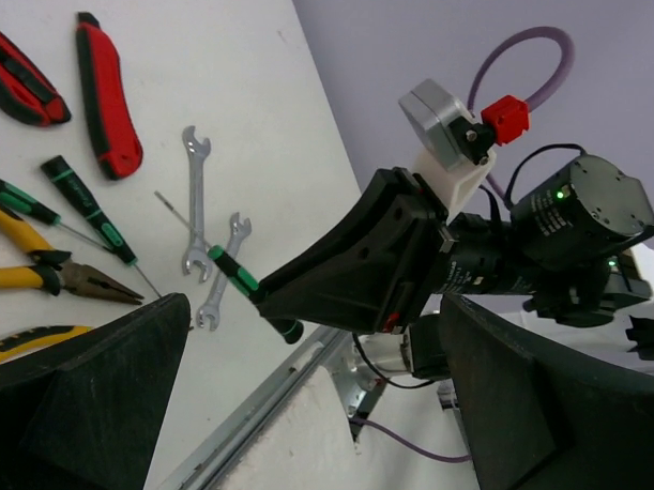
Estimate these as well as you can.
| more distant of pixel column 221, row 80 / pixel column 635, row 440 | pixel column 221, row 80 |
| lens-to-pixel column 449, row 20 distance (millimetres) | 732 |
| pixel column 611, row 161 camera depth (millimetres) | 683 |
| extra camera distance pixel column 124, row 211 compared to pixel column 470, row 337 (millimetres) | 237 |
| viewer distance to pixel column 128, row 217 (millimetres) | 356 |
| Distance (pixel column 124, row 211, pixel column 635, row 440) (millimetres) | 371 |
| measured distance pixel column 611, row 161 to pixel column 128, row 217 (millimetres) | 727 |
